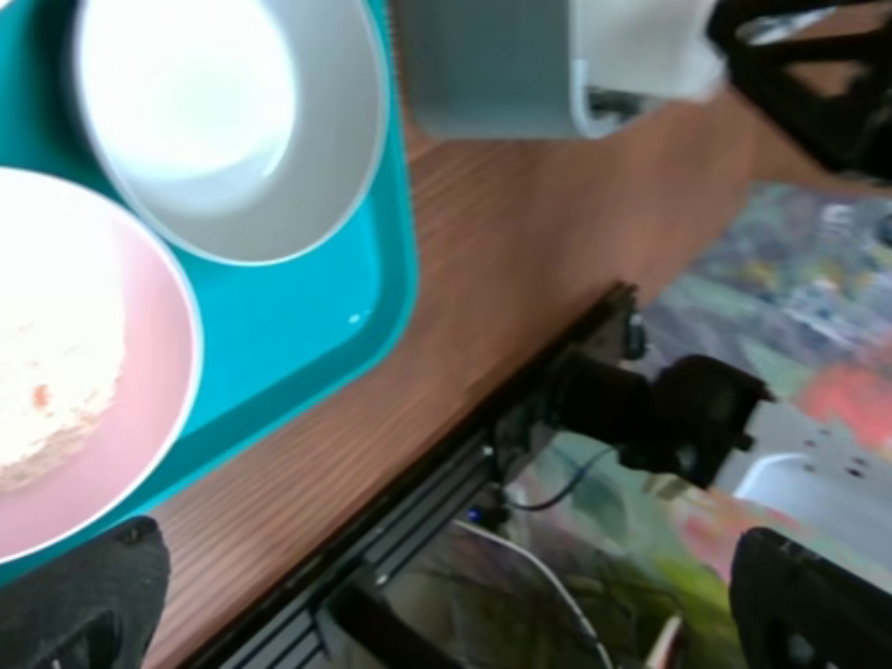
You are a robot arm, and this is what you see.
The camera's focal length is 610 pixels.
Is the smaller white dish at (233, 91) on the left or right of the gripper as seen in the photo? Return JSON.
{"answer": "left"}
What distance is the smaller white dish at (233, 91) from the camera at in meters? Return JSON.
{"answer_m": 0.247}
